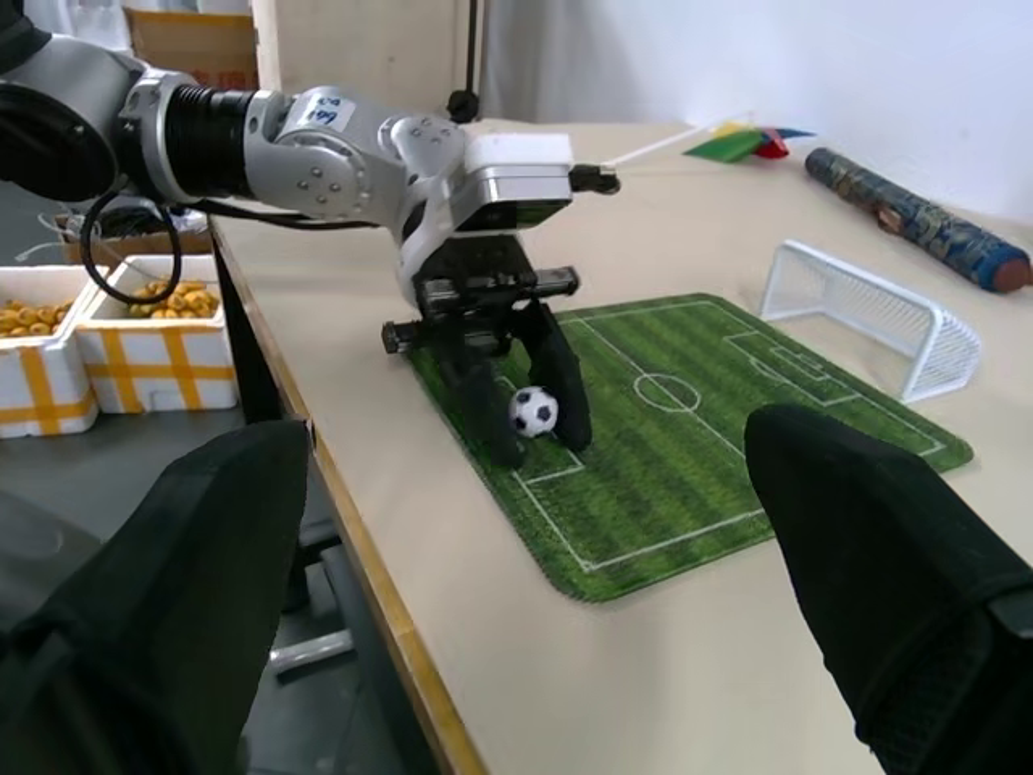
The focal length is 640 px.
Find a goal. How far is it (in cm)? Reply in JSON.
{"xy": [948, 364], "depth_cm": 35.3}
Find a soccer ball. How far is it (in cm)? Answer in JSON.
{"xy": [533, 407], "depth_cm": 28.2}
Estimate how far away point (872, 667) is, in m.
0.07
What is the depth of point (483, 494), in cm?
26.2
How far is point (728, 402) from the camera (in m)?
0.34
